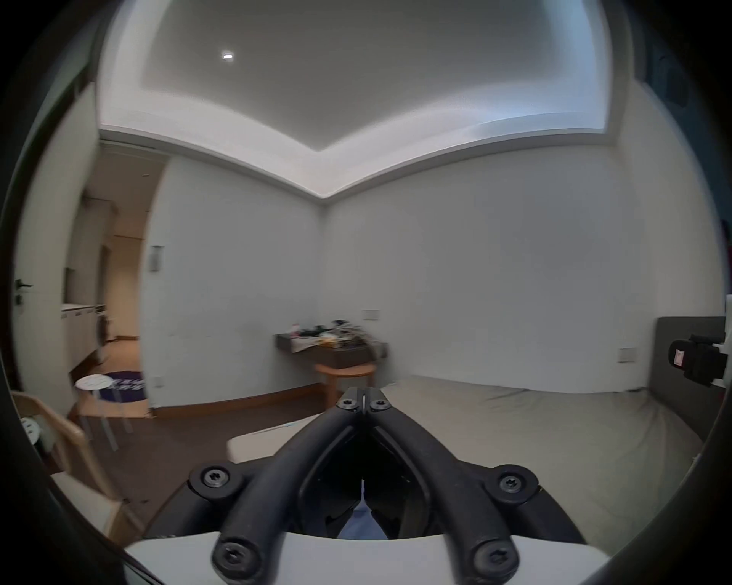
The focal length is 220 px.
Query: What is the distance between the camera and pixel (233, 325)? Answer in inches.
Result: roughly 69.0 inches
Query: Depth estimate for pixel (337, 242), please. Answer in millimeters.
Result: roughly 2458 millimeters
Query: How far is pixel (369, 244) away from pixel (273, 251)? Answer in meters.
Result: roughly 1.006 meters
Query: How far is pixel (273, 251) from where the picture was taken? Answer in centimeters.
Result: roughly 211.4 centimeters
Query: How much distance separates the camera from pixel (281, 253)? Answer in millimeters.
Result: roughly 2203 millimeters
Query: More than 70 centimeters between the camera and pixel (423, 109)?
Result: yes
